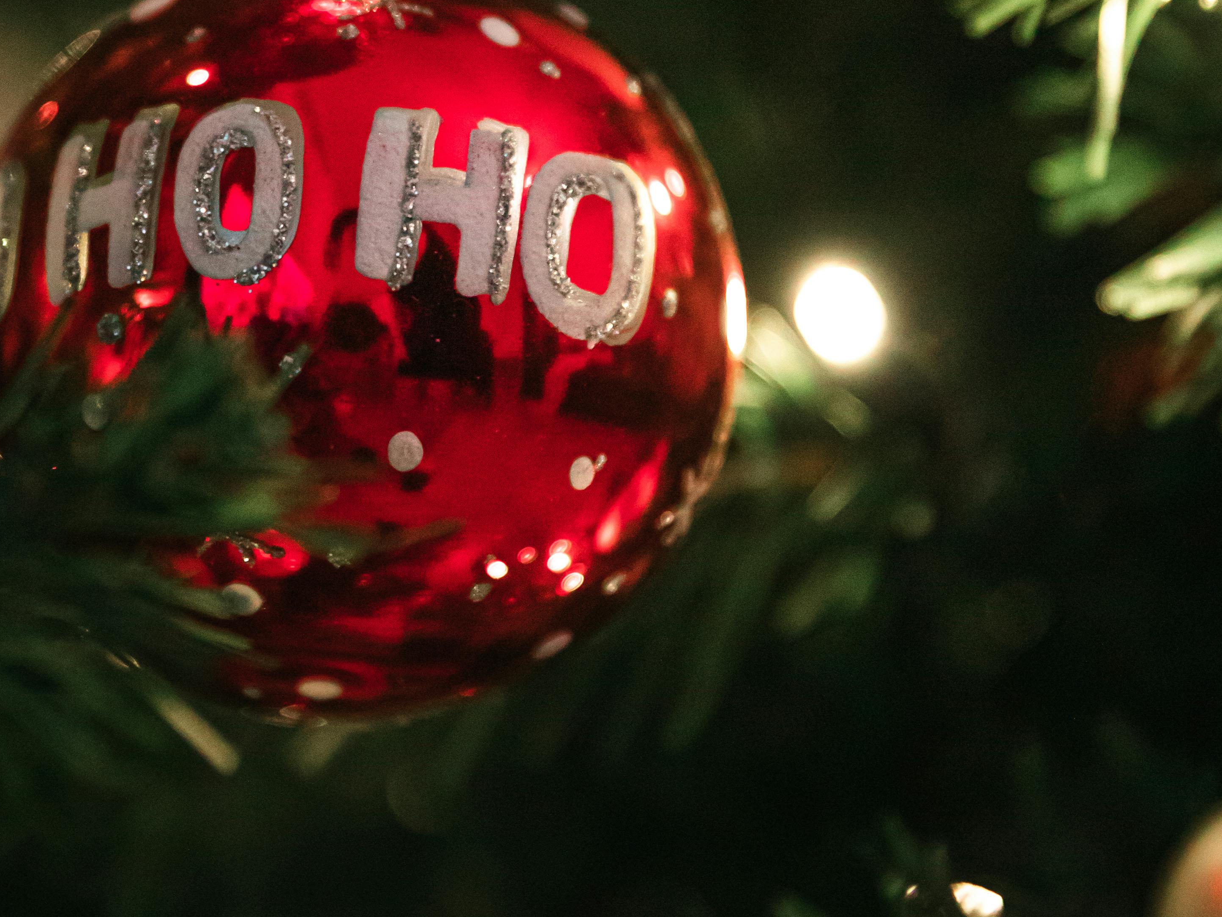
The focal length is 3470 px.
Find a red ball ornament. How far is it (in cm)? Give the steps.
Position in the image: (391, 297)
Endpoints: (136, 7), (630, 587)
Apparent size = √((630 - 136)² + (587 - 7)²) = 762 px
Actual size ≈ 7.5 cm
Depth = focal length × actual size / apparent size = 3470 × 7.5 / 762 = 34.2 cm
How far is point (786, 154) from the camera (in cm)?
50.9
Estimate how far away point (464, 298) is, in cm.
33.8
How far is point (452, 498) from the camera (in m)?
0.339
